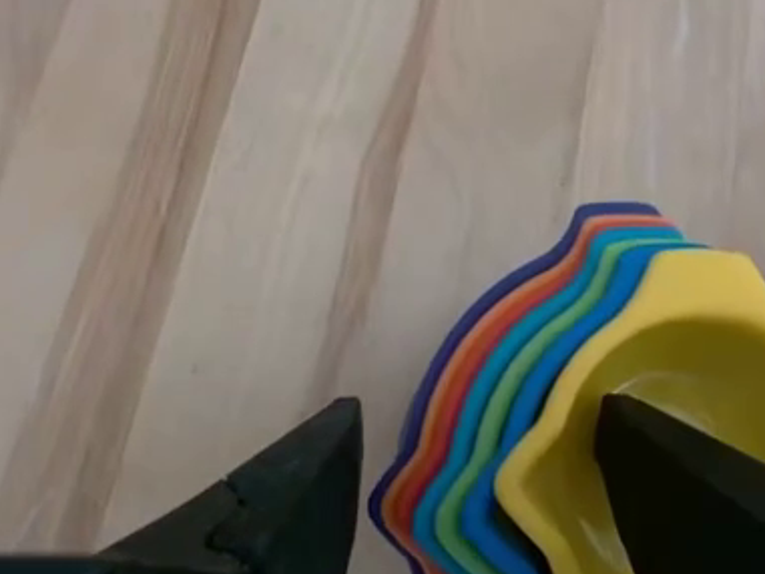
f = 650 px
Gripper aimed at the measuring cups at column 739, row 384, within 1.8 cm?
nope
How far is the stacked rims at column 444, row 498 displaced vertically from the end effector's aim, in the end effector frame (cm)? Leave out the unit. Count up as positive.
-0.8
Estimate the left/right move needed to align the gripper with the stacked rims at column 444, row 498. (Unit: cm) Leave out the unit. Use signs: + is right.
-0.6
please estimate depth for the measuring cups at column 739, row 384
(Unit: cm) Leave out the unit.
11.0
